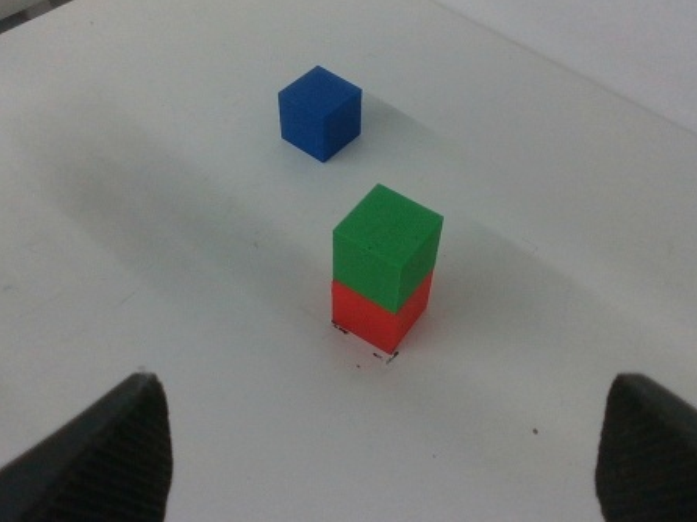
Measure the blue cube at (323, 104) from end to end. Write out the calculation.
True size ≈ 6.9 cm
Endpoints: (298, 147), (340, 78)
Size in pixels = √((340 − 298)² + (147 − 78)²) = 81 px
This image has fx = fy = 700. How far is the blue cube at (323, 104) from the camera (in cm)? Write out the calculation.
Distance = focal length × true size ÷ size in pixels = 700 × 6.9 ÷ 81 = 59.6 cm
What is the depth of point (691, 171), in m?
0.628
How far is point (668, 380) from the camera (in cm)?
49.0
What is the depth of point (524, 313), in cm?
52.1
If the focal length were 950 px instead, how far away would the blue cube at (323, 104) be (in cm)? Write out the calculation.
Distance = focal length × true size ÷ size in pixels = 950 × 6.9 ÷ 81 = 80.9 cm
